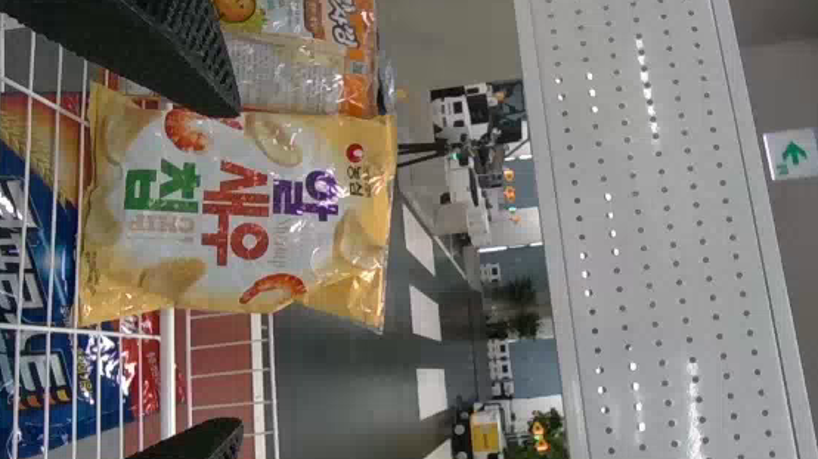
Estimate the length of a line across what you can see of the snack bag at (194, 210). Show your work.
True size ≈ 22.4 cm
Endpoints: (87, 204), (388, 222)
Size in pixels = sqrt((388 - 87)^2 + (222 - 204)^2) = 302 px
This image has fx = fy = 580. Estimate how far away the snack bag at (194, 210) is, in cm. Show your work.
Distance from the camera = focal length * true size / size in pixels = 580 * 22.4 / 302 = 43.0 cm
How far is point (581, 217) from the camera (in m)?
0.493
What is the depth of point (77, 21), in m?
0.107
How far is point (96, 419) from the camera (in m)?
0.464
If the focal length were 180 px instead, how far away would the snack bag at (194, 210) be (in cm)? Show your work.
Distance from the camera = focal length * true size / size in pixels = 180 * 22.4 / 302 = 13.4 cm
